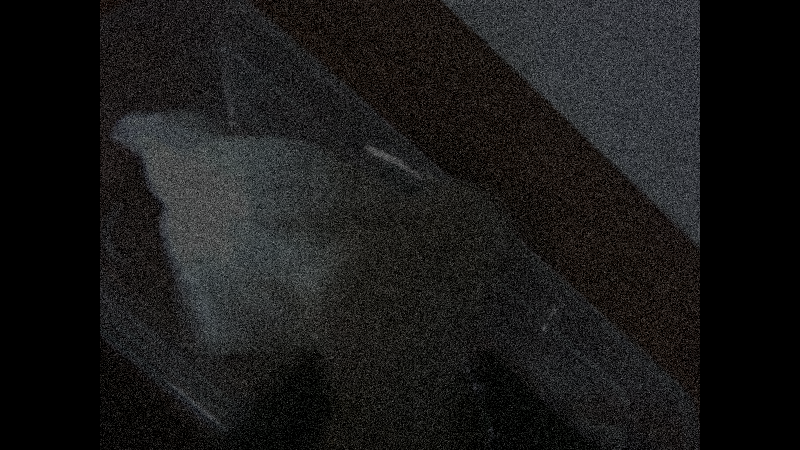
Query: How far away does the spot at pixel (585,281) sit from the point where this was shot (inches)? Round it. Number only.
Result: 13
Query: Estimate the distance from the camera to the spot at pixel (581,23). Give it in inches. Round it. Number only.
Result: 12
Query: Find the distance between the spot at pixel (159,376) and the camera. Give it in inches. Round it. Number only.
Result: 8
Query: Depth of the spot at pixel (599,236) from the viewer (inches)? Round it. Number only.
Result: 14
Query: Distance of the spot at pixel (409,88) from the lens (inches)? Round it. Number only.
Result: 13
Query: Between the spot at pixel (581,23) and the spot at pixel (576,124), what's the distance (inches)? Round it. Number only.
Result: 4
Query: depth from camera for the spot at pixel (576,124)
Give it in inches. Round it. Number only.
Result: 15
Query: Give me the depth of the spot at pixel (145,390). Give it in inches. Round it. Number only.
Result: 8
